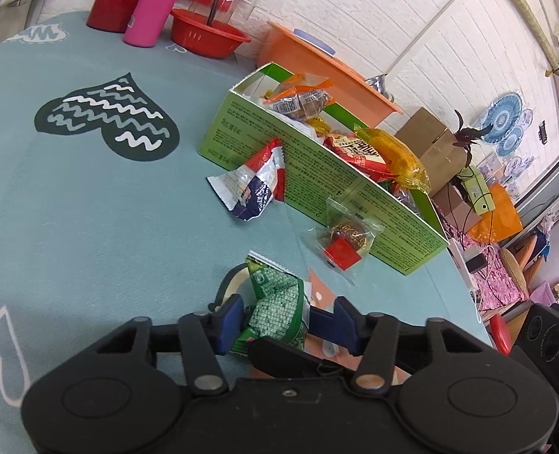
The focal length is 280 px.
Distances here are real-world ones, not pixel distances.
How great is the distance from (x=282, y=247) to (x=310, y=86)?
0.480ft

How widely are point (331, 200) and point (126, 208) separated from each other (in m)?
0.168

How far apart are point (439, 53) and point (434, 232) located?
0.741m

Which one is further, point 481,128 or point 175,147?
point 481,128

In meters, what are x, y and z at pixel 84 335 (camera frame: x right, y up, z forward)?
(-0.095, -0.051, 0.100)

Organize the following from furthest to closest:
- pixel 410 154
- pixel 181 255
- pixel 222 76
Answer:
1. pixel 222 76
2. pixel 410 154
3. pixel 181 255

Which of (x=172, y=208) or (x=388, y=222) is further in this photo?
(x=388, y=222)

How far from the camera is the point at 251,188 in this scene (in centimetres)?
20.0

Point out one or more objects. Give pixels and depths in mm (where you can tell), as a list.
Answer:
- red-white-blue pouch (253, 184): 200 mm
- green snack packet (279, 309): 136 mm
- green box (319, 162): 222 mm
- counter (81, 225): 132 mm
- clear-wrapped sweet (343, 239)

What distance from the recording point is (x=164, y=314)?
0.133 m

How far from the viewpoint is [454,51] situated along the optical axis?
0.609 metres

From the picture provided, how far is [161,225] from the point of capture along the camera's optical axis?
0.168m

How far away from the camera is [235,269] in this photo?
0.588 ft

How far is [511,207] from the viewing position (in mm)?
988

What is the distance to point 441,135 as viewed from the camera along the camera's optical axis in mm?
715

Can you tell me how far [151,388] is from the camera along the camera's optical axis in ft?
0.175

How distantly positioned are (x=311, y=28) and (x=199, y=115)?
48.1 cm

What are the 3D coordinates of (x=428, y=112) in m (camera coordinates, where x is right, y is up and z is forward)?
(0.491, 0.388, 0.759)
